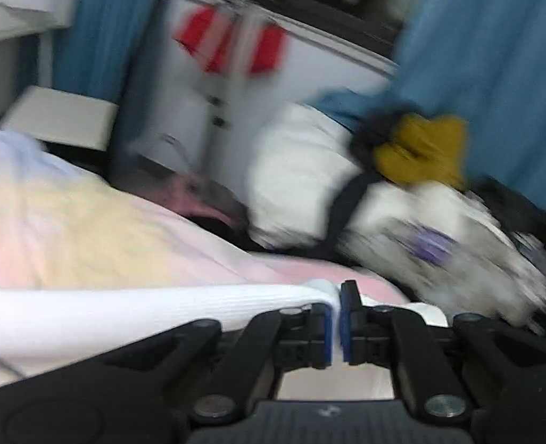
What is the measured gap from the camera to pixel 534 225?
1359mm

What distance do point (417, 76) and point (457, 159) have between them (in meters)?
0.369

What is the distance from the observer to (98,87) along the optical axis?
172.8 cm

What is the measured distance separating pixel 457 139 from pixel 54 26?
1.759 metres

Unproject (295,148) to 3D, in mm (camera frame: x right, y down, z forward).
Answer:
(64, -215, 1145)

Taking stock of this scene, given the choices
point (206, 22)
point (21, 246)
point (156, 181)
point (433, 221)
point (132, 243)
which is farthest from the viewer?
point (156, 181)

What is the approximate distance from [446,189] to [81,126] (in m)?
1.225

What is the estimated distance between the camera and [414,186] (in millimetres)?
1093

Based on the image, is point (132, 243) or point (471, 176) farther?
point (471, 176)

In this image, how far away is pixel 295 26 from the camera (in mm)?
1435

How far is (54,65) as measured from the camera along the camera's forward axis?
1734 millimetres

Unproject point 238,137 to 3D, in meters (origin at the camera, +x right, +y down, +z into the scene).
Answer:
(-0.157, -0.367, 1.713)

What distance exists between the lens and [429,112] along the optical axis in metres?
1.308

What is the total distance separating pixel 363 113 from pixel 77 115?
105.1 centimetres

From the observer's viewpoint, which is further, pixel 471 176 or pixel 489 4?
pixel 471 176

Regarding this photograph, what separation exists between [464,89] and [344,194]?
69.7 centimetres

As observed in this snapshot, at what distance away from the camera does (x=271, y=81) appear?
156.9cm

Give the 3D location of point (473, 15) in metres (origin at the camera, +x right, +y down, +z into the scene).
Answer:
(0.698, -0.740, 1.146)

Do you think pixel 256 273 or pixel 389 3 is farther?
pixel 389 3

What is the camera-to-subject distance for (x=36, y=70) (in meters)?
1.823

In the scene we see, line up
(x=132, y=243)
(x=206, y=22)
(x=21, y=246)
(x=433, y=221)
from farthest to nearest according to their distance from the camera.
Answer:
(x=206, y=22)
(x=433, y=221)
(x=132, y=243)
(x=21, y=246)

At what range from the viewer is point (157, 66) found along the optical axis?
161.9 cm

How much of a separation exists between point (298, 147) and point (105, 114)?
2.584 feet
